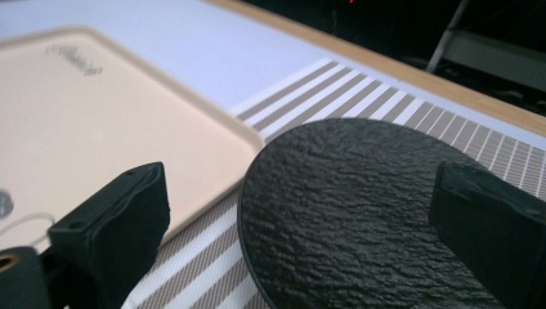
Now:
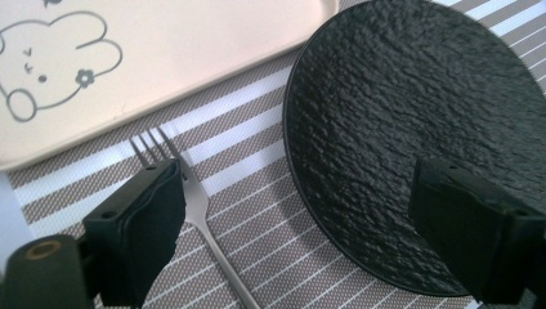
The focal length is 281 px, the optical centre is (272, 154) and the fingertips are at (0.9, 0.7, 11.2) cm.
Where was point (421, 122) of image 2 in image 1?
[378, 208]
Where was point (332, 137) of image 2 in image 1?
[299, 250]
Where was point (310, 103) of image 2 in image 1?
[266, 225]
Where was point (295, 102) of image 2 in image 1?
[250, 228]
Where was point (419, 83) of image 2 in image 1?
[358, 176]
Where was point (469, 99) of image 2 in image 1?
[407, 175]
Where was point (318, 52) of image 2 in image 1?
[258, 179]
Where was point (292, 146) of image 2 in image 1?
[260, 272]
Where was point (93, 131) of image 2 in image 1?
out of view
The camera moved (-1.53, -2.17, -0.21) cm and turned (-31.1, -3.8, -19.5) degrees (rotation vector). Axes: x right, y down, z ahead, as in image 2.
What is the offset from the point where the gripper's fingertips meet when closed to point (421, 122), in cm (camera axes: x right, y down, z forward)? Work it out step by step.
Same point in image 1: (378, 208)
Lens distortion: small
With the camera's turn undone = (378, 208) rotated by (31.1, 3.8, 19.5) degrees = (403, 91)
Parallax in y = 91 - 122 = -31 px
Pixels from centre = 91 - 154 = -63 px
Depth = (focal length * move down - pixels from centre * move ahead) / parallax = (281 * (-2.17) - (-63) * (-0.21)) / (-31) = (-609.77 - 13.23) / (-31) = -623 / (-31) = 20.1 cm
Right of the camera = (x - centre x) * depth / focal length = (421 - 272) * 20.1 / 281 = 10.7 cm
Down from the camera = (y - centre y) * depth / focal length = (122 - 154) * 20.1 / 281 = -2.3 cm
Offset = (right, down, depth) - fingertips = (10.7, -2.3, 20.1) - (0.9, 0.7, 11.2) = (9.8, -3.0, 8.9) cm
Between the fingers? no
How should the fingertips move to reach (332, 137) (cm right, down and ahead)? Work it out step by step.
Same point in image 1: (299, 250)
Lens distortion: small
With the camera's turn undone = (299, 250) rotated by (31.1, 3.8, 19.5) degrees = (310, 103)
Parallax in y = 103 - 137 = -34 px
Pixels from centre = 103 - 154 = -51 px
Depth = (focal length * move down - pixels from centre * move ahead) / parallax = (281 * (-2.17) - (-51) * (-0.21)) / (-34) = (-609.77 - 10.71) / (-34) = -620.48 / (-34) = 18.2 cm
Right of the camera = (x - centre x) * depth / focal length = (332 - 272) * 18.2 / 281 = 3.9 cm
Down from the camera = (y - centre y) * depth / focal length = (137 - 154) * 18.2 / 281 = -1.1 cm
Offset = (right, down, depth) - fingertips = (3.9, -1.1, 18.2) - (0.9, 0.7, 11.2) = (3.0, -1.8, 7.0) cm
Between the fingers? no
